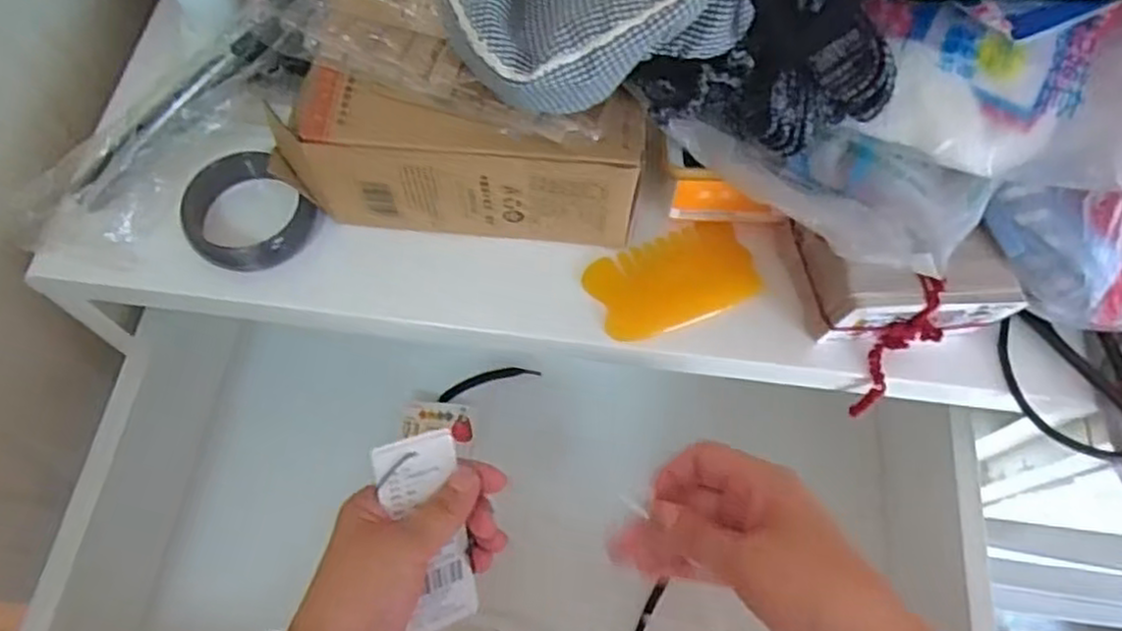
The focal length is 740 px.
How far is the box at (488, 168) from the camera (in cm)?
38.1
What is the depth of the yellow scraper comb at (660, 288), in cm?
41.2
